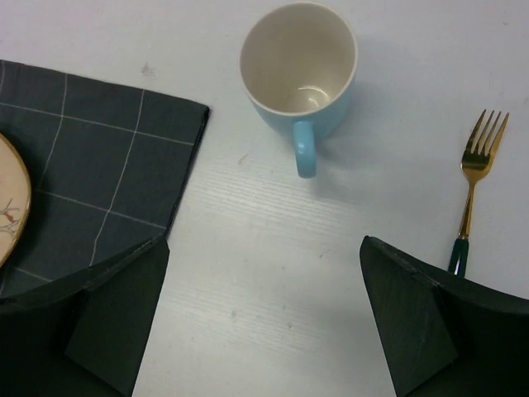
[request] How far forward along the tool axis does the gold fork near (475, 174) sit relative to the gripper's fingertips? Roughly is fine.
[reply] 0.11 meters from the fingertips.
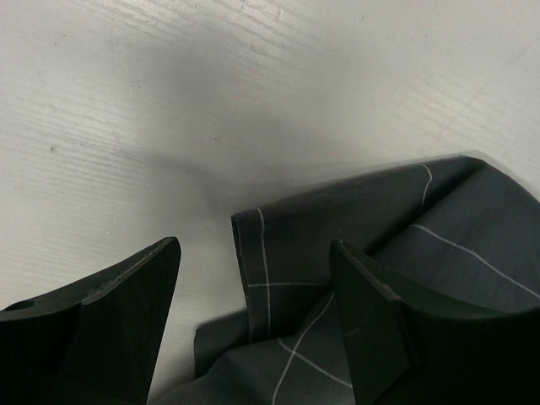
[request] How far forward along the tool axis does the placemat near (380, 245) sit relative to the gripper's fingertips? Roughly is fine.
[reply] 0.02 meters from the fingertips.
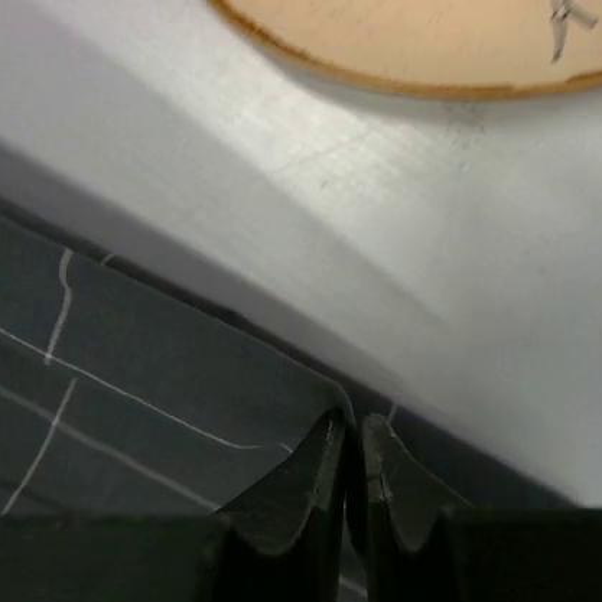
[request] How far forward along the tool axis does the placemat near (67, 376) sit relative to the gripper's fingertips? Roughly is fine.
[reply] 0.03 meters from the fingertips.
